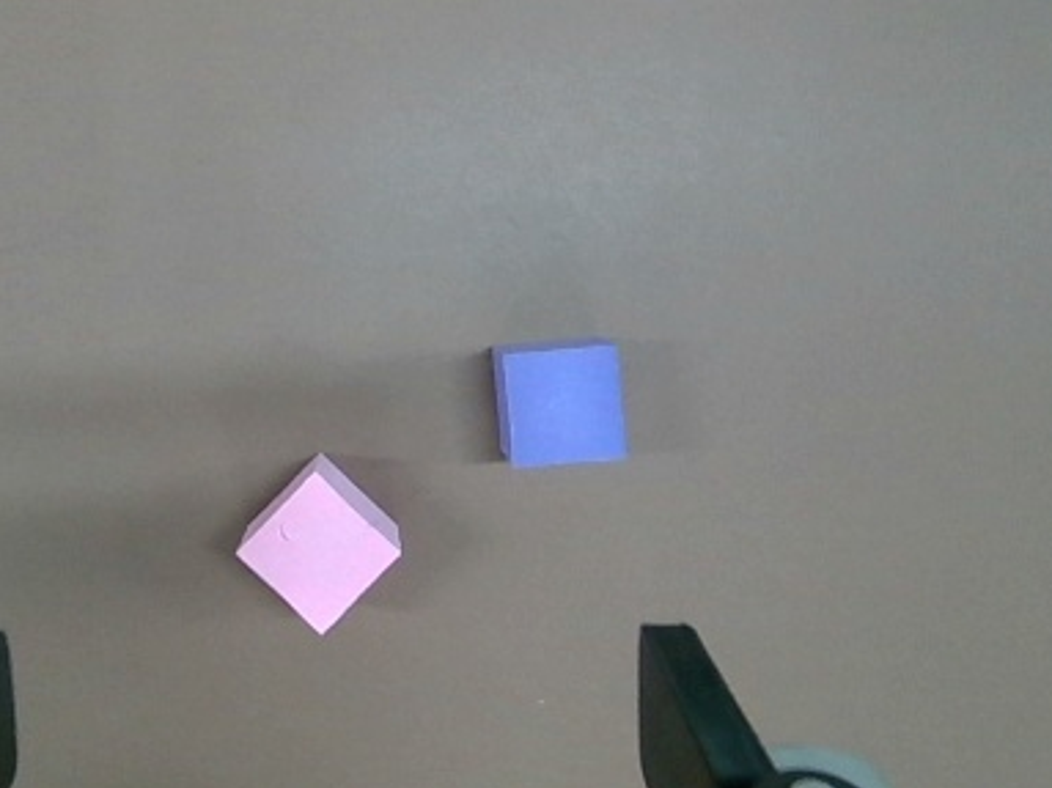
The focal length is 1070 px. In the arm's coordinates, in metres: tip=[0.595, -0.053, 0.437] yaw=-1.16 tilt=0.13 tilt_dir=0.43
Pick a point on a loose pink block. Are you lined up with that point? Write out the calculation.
Loose pink block: pixel (322, 545)
Spot straight below the gripper: (373, 375)
Error right in the image ≈ -0.026 m
Error up in the image ≈ -0.082 m
Image right, in the arm's axes = (cos(yaw), sin(yaw)) = (cos(-1.16), sin(-1.16)) = (0.399, -0.917)
Image up, in the arm's axes = (-sin(yaw), cos(yaw)) = (0.917, 0.399)
Move = error right · image right + error up · image up = -0.026 · (0.399, -0.917) + (-0.082) · (0.917, 0.399) = (-0.086, -0.009) m
Target = tip + move = (0.595, -0.053) + (-0.086, -0.009) = (0.509, -0.062) m
Distance to move = √((-0.086)² + (-0.009)²) = 0.086 m
Lined up (within 0.02 m)? 0.086 ≥ 0.02, so no
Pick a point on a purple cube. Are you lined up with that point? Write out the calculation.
Purple cube: pixel (561, 404)
Spot straight below the gripper: (373, 375)
Error right in the image ≈ 0.098 m
Error up in the image ≈ -0.011 m
Image right, in the arm's axes = (cos(yaw), sin(yaw)) = (cos(-1.16), sin(-1.16)) = (0.399, -0.917)
Image up, in the arm's axes = (-sin(yaw), cos(yaw)) = (0.917, 0.399)
Move = error right · image right + error up · image up = 0.098 · (0.399, -0.917) + (-0.011) · (0.917, 0.399) = (0.029, -0.094) m
Target = tip + move = (0.595, -0.053) + (0.029, -0.094) = (0.624, -0.147) m
Distance to move = √(0.029² + (-0.094)²) = 0.098 m
Lined up (within 0.02 m)? 0.098 ≥ 0.02, so no
